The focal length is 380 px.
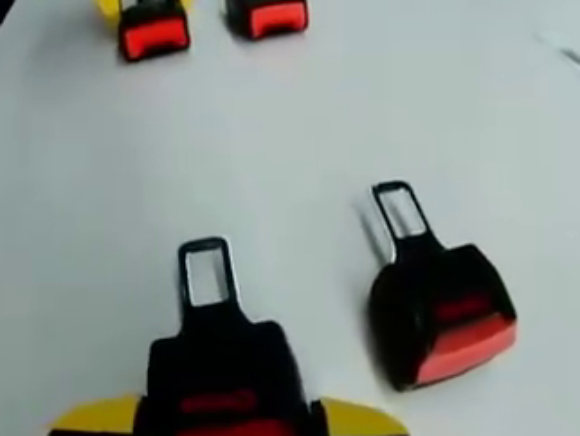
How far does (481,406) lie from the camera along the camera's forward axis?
0.13 meters

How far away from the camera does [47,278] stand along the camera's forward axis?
5.86 inches

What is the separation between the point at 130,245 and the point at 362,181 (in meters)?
0.12

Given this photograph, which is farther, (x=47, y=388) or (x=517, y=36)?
(x=517, y=36)

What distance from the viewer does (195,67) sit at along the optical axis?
0.800 feet

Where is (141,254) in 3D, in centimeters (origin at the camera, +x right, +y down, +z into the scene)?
(-6.5, 1.6, 15.9)

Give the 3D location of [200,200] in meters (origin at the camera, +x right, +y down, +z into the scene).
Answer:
(-0.042, -0.008, 0.177)

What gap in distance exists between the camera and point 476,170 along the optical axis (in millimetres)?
198

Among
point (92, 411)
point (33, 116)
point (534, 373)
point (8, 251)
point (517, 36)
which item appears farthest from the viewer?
point (517, 36)

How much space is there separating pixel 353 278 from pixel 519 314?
0.08 m

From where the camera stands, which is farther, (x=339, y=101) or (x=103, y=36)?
(x=103, y=36)

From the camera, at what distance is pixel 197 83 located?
232 millimetres

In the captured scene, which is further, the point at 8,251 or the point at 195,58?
the point at 195,58

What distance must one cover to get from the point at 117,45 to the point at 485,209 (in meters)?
0.29

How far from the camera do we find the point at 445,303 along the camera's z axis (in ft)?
0.40

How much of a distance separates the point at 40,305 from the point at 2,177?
0.10m

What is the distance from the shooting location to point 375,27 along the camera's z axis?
0.29 m

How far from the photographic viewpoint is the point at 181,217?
17.1 centimetres

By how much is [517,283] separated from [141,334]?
17.2 cm

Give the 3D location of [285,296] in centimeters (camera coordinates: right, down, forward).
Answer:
(-0.1, 3.1, 15.2)

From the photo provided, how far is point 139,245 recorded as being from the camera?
16.1cm

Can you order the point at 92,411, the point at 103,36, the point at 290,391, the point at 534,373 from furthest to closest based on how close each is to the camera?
1. the point at 103,36
2. the point at 534,373
3. the point at 290,391
4. the point at 92,411

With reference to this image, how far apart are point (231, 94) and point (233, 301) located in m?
0.14
